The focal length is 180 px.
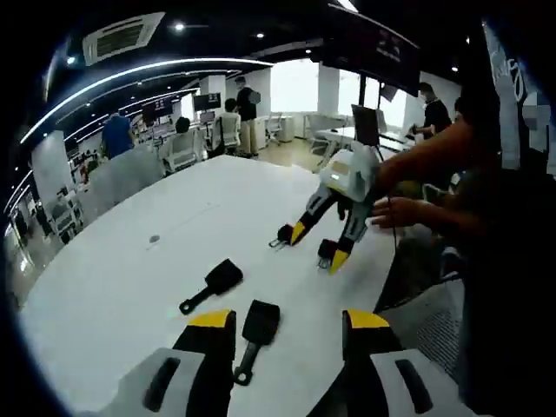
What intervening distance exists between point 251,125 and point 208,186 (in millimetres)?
2572

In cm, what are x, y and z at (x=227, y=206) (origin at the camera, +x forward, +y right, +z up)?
(70.0, -23.3, 6.0)

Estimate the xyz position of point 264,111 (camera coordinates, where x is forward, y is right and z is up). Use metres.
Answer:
(5.222, -0.704, 3.602)

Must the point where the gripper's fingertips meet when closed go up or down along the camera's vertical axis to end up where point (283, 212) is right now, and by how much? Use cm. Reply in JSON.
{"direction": "up", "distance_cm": 9.1}

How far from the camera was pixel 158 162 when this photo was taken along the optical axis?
0.92 metres

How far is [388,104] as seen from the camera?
3.13 metres

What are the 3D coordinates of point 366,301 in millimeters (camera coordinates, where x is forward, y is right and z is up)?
(336, 169, -168)

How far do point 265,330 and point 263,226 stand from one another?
0.35 meters

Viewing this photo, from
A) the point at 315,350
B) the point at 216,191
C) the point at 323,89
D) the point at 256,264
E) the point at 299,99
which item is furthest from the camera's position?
the point at 299,99

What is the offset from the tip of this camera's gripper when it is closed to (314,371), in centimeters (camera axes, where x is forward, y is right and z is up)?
(10.2, 4.1, -17.9)

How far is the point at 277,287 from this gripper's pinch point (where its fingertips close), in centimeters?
27.3

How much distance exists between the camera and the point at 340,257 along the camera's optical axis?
0.29 meters

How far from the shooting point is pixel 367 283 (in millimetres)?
379

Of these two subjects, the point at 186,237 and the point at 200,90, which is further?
the point at 200,90

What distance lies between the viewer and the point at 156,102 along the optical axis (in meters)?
3.88

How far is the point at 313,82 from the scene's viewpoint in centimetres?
407.4

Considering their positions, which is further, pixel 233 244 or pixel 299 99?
pixel 299 99

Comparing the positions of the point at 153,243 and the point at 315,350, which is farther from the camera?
the point at 153,243

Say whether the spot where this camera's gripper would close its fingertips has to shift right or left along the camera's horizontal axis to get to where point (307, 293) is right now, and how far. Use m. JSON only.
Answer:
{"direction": "right", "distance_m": 0.042}

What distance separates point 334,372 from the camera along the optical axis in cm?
21.3

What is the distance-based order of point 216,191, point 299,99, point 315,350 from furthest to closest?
point 299,99 → point 216,191 → point 315,350

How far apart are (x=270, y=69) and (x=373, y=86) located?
130.36 inches

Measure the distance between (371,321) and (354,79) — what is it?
5276 millimetres

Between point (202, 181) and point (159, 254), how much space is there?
0.65 metres

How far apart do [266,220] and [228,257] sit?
206mm

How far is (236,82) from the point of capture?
4613mm

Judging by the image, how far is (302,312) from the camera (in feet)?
1.05
